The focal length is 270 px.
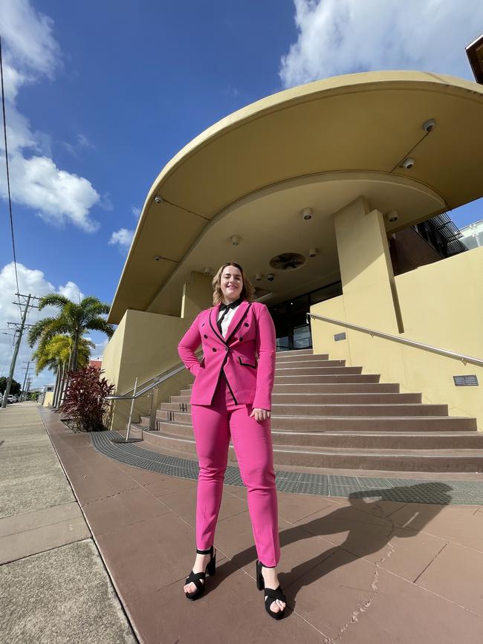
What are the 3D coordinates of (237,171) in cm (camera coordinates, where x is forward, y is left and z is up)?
(575, 9, 317)

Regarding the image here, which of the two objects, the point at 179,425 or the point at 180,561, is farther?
the point at 179,425

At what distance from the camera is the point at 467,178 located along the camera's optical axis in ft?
19.7

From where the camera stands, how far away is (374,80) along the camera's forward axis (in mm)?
4094

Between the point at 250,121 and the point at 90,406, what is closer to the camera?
the point at 250,121

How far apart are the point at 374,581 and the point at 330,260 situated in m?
8.50

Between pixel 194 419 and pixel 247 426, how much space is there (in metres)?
0.30

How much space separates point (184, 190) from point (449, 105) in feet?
16.4

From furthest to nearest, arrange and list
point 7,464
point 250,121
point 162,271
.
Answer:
point 162,271 → point 250,121 → point 7,464

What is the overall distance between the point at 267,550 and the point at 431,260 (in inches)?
463

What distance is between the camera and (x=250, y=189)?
6270 millimetres

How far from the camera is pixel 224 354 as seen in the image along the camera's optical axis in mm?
1505

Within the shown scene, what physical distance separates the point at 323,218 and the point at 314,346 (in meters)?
3.30

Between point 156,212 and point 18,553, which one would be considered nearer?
point 18,553

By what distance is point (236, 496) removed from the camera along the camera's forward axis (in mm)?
2477

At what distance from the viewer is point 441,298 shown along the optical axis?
14.1 feet

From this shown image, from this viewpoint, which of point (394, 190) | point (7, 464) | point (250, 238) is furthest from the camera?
point (250, 238)

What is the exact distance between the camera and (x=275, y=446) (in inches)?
139

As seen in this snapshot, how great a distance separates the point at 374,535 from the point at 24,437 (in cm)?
769

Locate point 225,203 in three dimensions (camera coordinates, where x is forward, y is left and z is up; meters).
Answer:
(6.66, 0.39, 2.89)

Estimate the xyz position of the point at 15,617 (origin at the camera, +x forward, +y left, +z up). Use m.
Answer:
(1.15, 0.95, -1.25)

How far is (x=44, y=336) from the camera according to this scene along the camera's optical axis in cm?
1686

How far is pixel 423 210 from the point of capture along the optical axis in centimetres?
664
